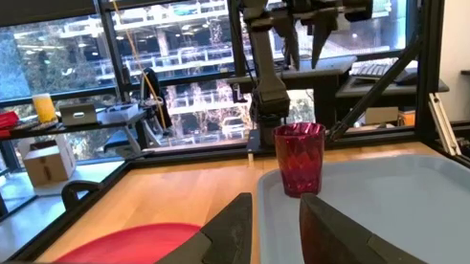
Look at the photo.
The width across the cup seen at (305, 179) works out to 0.074 m.
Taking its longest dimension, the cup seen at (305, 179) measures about 0.136 m.
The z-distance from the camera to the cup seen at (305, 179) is 0.529 m.
